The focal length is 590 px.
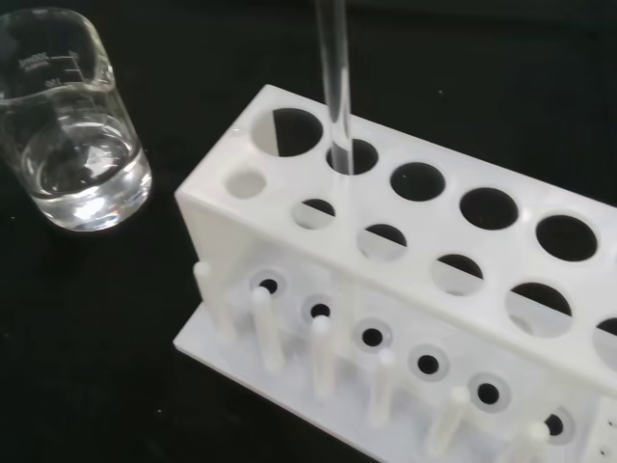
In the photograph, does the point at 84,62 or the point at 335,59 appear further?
the point at 84,62

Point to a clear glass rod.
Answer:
(335,87)

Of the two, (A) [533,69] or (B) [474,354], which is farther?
(A) [533,69]

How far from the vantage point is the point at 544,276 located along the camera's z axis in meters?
0.202

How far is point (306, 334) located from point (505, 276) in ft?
0.369

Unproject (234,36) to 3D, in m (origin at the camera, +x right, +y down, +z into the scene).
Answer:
(-0.055, -0.140, 0.421)

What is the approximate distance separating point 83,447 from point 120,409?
0.070 feet

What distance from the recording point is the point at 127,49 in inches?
16.44

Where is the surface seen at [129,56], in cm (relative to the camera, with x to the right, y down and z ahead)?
(-12.7, -12.3, 41.3)

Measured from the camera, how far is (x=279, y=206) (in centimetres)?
22.4

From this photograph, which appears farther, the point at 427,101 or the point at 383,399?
the point at 427,101

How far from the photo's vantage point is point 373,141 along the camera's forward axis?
9.52 inches

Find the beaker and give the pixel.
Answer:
(72, 125)

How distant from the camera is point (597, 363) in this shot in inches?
7.22

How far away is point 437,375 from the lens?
27.0 centimetres

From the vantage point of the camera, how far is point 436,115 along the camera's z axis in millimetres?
370

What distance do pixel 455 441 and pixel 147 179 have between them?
21.2 cm

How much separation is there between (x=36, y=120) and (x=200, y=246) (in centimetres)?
9.4

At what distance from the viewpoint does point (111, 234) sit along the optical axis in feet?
1.075
